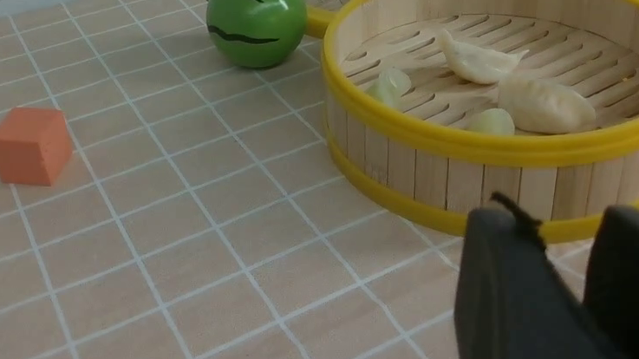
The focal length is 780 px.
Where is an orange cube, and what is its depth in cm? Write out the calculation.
Pixel: (27, 142)
Edges: (28, 184), (32, 108)
Size in the image = sqrt((32 - 28)^2 + (184 - 108)^2) = 76 px
Actual size: about 4.9 cm
Depth = focal length * actual size / size in the image = 780 * 4.9 / 76 = 50.3 cm
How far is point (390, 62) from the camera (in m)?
0.529
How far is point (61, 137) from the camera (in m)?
0.507
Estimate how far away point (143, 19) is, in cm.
69.0
